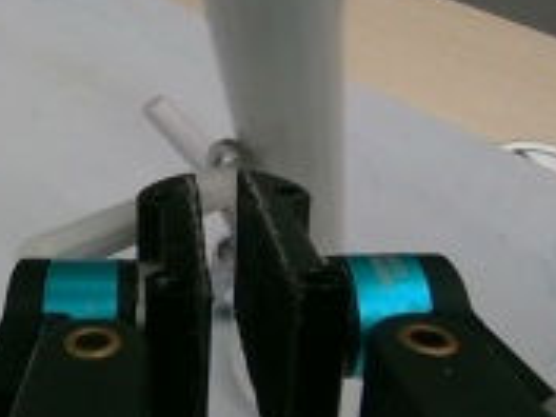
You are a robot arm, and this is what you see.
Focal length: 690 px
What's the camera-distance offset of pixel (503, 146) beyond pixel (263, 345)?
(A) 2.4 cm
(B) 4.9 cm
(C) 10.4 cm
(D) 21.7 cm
D
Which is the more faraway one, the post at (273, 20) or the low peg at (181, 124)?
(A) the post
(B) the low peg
B
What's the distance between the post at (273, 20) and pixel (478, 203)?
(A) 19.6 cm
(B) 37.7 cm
A
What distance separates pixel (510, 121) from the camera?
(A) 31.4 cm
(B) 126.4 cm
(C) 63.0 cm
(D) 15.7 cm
A
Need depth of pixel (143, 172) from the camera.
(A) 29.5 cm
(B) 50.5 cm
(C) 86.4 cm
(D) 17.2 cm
A
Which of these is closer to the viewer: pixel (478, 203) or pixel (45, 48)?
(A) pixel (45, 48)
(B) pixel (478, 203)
B
